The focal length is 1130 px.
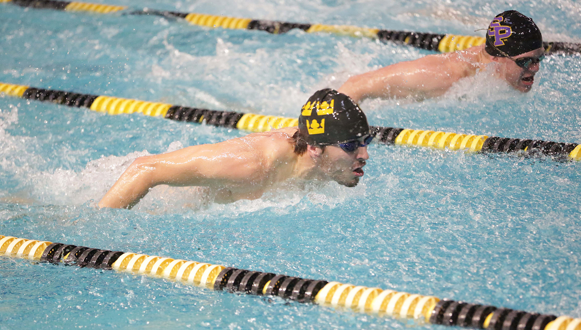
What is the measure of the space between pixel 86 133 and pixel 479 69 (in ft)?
9.85

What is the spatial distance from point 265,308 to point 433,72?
378cm

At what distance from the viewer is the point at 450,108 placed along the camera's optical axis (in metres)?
8.43

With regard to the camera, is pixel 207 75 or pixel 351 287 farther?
pixel 207 75

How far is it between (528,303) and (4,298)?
234cm

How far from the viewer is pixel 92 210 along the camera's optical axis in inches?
242

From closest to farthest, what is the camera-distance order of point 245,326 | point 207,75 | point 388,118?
point 245,326, point 388,118, point 207,75

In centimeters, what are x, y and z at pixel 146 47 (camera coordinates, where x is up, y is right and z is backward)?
(121, -148, -1165)

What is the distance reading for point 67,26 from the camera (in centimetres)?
1280

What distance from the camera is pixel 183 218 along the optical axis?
634 cm

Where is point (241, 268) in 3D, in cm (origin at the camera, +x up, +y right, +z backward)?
(-49, -23, -537)

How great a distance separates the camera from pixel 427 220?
5.96m

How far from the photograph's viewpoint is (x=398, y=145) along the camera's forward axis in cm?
775

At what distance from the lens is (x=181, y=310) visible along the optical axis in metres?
4.88

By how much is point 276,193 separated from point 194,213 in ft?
1.67

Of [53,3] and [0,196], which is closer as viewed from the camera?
[0,196]

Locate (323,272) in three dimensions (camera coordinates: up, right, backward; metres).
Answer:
(-0.49, 0.15, -5.22)

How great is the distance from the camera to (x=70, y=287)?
523 centimetres

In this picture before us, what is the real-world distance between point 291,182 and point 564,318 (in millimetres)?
2342

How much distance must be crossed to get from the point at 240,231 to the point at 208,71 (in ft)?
15.3

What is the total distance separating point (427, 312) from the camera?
4383 millimetres

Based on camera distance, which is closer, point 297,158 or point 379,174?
point 297,158

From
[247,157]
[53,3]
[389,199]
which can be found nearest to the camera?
[247,157]
